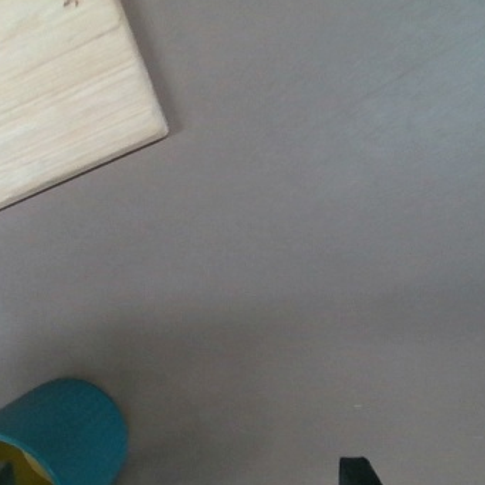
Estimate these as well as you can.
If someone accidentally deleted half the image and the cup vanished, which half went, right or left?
left
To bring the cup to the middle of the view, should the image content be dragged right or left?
right
